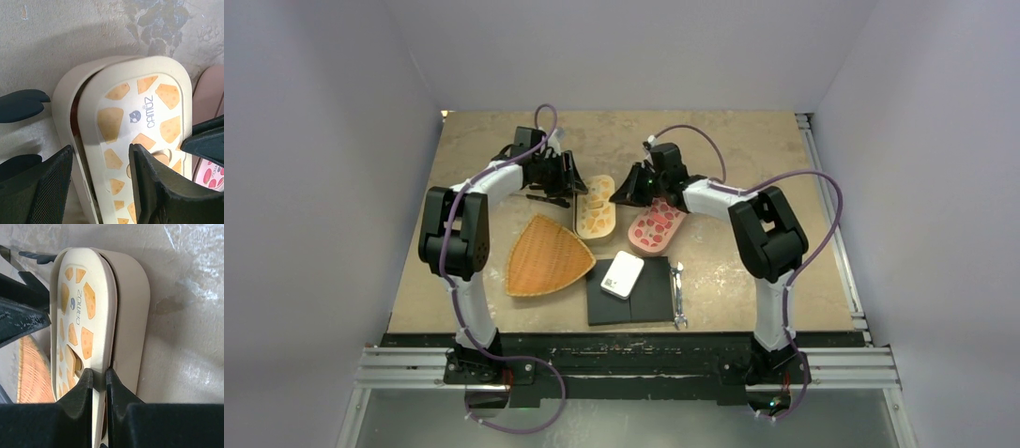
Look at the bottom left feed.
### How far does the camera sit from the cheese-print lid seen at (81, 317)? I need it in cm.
15.4cm.

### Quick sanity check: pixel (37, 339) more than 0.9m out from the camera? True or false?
False

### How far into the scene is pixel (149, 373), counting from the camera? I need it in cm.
It's roughly 19.3cm from the lens.

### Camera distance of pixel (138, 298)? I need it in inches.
Depth: 5.8in.

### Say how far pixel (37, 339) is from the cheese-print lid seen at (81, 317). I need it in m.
It comes to 0.233m.

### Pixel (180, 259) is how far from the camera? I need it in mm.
Somewhere near 154mm.

